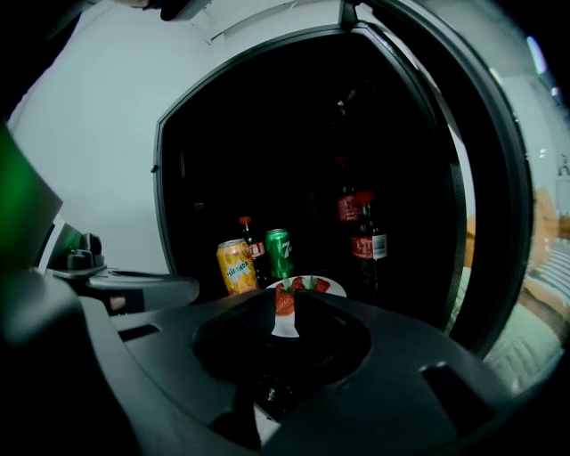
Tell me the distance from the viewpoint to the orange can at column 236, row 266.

0.224 metres.

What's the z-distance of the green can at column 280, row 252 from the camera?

0.302 metres.

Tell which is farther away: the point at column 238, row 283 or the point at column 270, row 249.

The point at column 270, row 249.

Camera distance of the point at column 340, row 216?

0.245 metres.

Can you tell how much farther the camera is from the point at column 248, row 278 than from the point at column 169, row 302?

0.150 metres.

